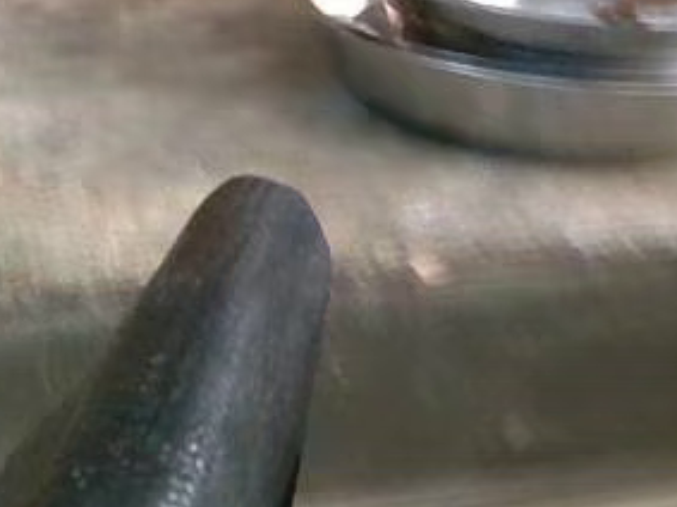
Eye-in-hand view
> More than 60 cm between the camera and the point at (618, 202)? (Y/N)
N
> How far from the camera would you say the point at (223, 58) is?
35.7 cm
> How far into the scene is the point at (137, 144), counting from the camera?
29.3 cm
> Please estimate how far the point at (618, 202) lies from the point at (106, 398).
21.6 cm
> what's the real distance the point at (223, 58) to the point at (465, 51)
12.0 cm
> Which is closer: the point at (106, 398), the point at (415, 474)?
the point at (106, 398)
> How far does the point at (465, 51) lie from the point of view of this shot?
26.5 cm
